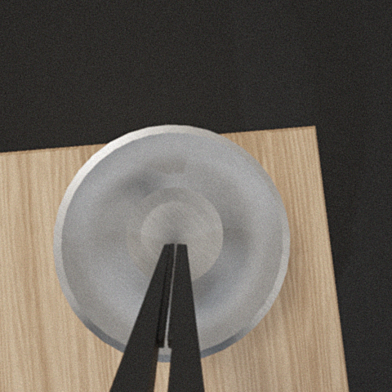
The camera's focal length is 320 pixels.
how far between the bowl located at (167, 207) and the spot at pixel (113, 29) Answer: A string stretched from the bowl located at (167, 207) to the spot at pixel (113, 29) would measure 0.816 metres.
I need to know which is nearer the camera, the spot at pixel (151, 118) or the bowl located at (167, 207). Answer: Looking at the spot at pixel (151, 118) and the bowl located at (167, 207), what sits nearer the lens is the bowl located at (167, 207).
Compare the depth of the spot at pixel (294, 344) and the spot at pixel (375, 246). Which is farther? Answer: Of the spot at pixel (294, 344) and the spot at pixel (375, 246), the one with the larger depth is the spot at pixel (375, 246).
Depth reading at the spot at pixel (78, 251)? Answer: The spot at pixel (78, 251) has a depth from the camera of 0.137 metres.
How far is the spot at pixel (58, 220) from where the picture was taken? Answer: In this image, the depth of the spot at pixel (58, 220) is roughly 0.125 metres.
